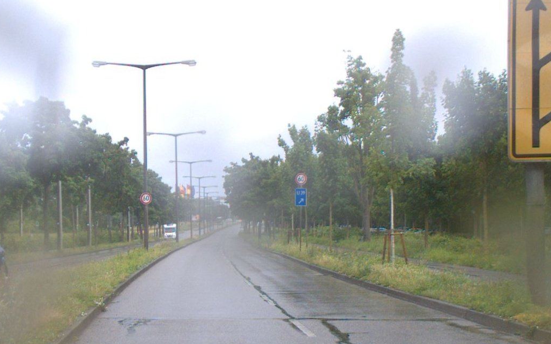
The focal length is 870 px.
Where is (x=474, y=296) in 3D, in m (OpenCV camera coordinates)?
(3.76, 2.25, 16.60)

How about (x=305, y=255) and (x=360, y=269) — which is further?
(x=305, y=255)

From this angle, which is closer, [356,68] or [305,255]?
[305,255]

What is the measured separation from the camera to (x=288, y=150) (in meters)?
51.0

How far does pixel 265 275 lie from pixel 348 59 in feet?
81.9

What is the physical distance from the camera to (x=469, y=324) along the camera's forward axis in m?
14.7

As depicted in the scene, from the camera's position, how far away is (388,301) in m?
22.7

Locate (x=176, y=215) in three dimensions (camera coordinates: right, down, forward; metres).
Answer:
(-5.41, 2.26, 46.71)

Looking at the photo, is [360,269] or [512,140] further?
[360,269]

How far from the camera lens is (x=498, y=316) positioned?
1472 centimetres

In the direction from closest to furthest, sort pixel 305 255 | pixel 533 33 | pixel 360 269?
pixel 533 33
pixel 360 269
pixel 305 255

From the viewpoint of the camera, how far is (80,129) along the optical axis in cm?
6124

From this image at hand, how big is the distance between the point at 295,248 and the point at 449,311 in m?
35.1

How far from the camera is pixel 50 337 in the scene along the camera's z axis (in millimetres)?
10459

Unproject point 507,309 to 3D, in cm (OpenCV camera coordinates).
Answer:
(385, 219, 1461)

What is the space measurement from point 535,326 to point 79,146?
48.9 m

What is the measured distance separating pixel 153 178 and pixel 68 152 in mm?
14157

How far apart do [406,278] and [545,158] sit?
27.0ft

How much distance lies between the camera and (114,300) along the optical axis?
18201 mm

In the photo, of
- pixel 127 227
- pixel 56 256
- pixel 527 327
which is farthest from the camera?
pixel 56 256

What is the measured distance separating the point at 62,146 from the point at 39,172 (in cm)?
437

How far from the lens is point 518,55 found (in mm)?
15256

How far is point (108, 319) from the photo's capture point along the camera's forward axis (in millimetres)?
14834
